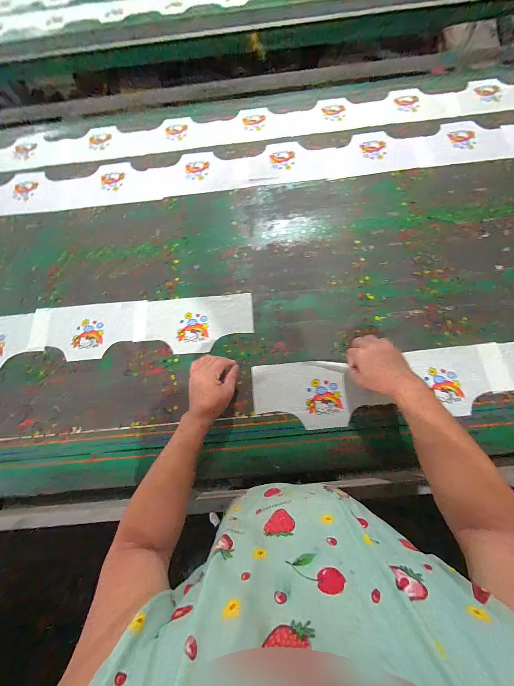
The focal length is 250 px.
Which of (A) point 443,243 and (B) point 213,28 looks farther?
(B) point 213,28

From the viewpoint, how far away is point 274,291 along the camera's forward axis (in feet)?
2.173

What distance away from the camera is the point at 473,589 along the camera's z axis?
26.8 centimetres

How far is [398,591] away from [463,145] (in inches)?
43.00

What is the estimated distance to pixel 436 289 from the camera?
2.078 ft

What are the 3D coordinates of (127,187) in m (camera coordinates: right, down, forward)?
(-0.401, -0.482, 0.782)

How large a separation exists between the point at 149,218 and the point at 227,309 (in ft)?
1.226

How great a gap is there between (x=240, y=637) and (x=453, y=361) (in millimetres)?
623

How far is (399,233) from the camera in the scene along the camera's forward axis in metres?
0.690

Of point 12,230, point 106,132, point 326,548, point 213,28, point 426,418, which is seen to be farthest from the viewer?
point 213,28

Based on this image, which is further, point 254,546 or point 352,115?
point 352,115

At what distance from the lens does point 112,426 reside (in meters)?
0.580

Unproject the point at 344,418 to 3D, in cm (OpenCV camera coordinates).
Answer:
(19.5, 16.8, 56.3)

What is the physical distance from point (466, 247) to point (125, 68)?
70.46 inches

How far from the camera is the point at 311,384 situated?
0.584 meters

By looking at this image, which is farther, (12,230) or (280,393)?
(12,230)

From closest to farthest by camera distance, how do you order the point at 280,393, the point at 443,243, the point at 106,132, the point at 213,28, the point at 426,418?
the point at 426,418, the point at 280,393, the point at 443,243, the point at 106,132, the point at 213,28

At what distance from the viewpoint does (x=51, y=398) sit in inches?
23.94

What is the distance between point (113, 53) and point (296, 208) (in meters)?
1.398

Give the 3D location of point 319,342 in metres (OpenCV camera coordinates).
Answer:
(0.153, -0.002, 0.612)

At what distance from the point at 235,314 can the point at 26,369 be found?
53.8cm

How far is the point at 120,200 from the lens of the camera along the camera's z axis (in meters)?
0.761

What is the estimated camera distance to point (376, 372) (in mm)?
477
